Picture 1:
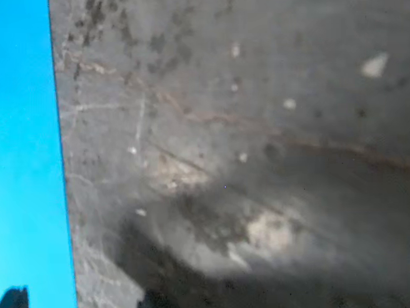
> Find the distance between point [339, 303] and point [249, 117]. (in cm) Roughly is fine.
~3 centimeters
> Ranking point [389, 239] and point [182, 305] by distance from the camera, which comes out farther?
point [182, 305]
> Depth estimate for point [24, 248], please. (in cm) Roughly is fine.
~12 centimeters
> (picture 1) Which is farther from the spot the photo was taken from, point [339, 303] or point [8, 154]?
point [8, 154]
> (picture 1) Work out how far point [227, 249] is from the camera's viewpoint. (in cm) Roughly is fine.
~9 centimeters
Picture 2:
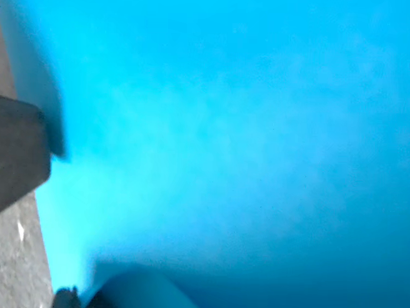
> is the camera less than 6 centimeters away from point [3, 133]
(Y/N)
N
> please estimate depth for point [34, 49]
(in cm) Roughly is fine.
~9 centimeters
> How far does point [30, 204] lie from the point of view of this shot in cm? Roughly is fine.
~11 centimeters
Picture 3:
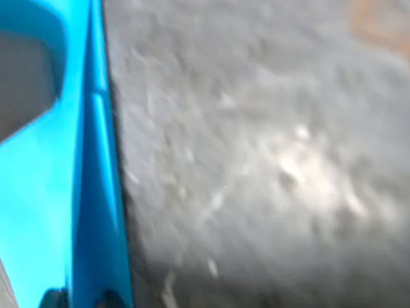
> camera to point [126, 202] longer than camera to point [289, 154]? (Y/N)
Y
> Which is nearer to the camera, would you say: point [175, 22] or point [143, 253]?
point [175, 22]
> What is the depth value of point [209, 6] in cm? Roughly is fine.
~6 centimeters
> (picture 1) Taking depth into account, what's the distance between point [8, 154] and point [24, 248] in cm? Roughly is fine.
~3 centimeters
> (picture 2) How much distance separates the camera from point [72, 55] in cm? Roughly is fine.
~8 centimeters
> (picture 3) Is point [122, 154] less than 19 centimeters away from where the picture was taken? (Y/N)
Y
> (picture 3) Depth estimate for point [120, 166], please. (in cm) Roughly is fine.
~9 centimeters
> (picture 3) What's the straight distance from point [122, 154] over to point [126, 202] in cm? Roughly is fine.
~1 centimeter
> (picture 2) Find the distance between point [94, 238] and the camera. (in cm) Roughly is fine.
~10 centimeters
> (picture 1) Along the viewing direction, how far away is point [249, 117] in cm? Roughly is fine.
~8 centimeters
